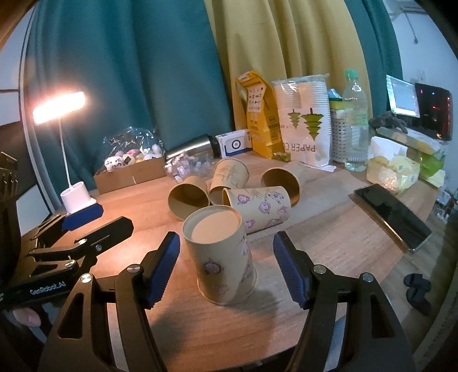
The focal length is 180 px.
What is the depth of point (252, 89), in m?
0.492
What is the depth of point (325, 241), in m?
0.198
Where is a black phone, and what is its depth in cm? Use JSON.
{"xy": [374, 195], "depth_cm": 23.0}
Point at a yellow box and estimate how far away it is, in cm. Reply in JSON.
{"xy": [263, 124], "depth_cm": 46.7}
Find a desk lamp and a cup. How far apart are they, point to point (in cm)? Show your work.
Desk lamp: at (75, 198), depth ≈ 35.9 cm
Cup: at (213, 231), depth ≈ 14.1 cm
Offset across the image ≈ 41.6 cm
Depth offset = 35.9 − 14.1 = 21.8 cm
Distance = √(offset across the image² + depth offset²) = √(41.6² + 21.8²) = 47.0 cm
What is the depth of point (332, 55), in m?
0.511
